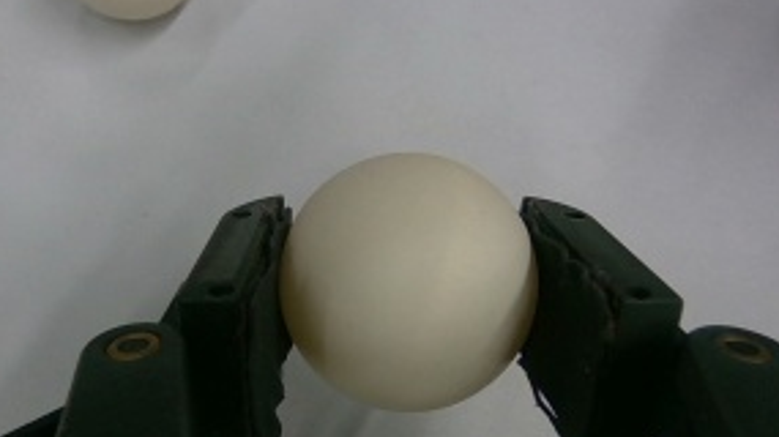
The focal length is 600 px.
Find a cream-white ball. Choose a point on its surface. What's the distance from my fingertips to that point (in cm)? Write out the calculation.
Where the fingertips would meet: pixel (397, 267), depth ~ 11.4 cm
Cream-white ball: pixel (408, 266), depth ~ 7.1 cm
Forward = object depth - fingertip depth = 7.1 - 11.4 = -4.3 cm
Right of the fingertips ~ -0.2 cm
Down from the fingertips ~ -0.3 cm
Straight-line distance = sqrt(forward**2 + right**2 + down**2) = sqrt((-4.3)**2 + (-0.2)**2 + (-0.3)**2) = 4.3 cm
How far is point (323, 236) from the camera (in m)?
0.076
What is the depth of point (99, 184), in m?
0.158
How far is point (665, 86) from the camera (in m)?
0.180
